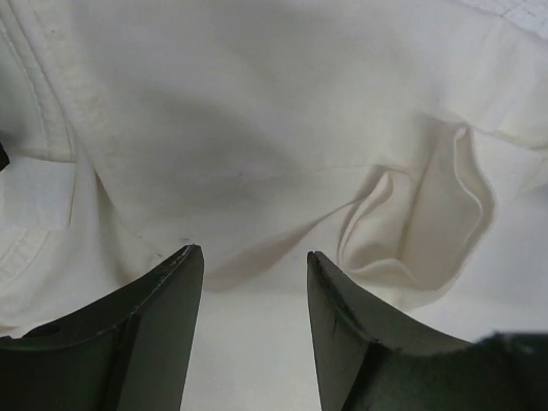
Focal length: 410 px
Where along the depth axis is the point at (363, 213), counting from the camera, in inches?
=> 8.3
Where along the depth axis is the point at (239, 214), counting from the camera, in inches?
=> 7.6
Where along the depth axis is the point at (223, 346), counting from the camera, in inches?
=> 8.9
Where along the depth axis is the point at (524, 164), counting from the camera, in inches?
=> 8.3
